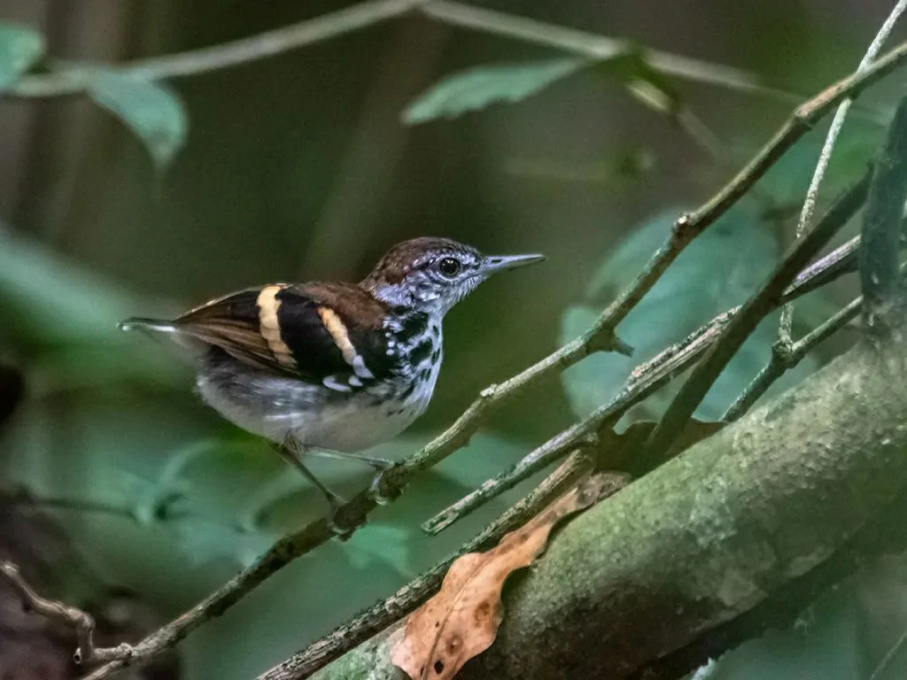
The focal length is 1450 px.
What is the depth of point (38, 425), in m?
0.48
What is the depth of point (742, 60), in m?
0.50
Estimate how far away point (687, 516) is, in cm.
23.5
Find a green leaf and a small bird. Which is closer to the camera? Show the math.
Green leaf: at (536, 80), depth ≈ 38.2 cm
Small bird: at (334, 349), depth ≈ 33.3 cm
Compare the depths: 33.3 < 38.2
Closer to the camera: small bird
